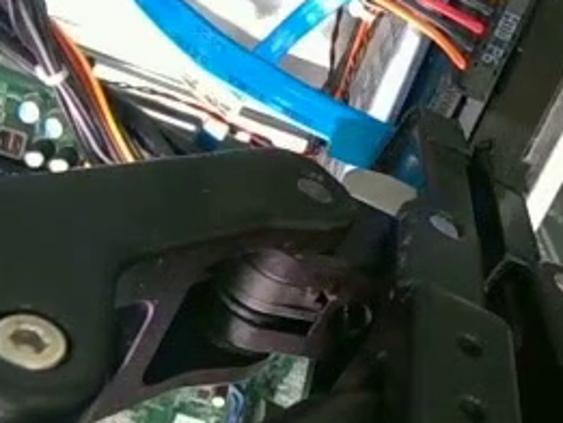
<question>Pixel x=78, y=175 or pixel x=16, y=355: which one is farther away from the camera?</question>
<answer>pixel x=78, y=175</answer>
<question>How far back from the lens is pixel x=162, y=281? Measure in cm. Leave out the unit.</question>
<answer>9.4</answer>
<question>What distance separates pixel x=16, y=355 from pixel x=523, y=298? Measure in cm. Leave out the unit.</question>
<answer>7.5</answer>
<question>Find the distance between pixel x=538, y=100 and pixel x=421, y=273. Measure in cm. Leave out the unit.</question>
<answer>8.3</answer>
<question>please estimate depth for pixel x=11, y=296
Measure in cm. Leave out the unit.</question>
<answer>7.5</answer>
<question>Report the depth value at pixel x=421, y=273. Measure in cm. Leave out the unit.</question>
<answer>10.3</answer>
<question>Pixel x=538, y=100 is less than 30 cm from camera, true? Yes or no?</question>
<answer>Yes</answer>
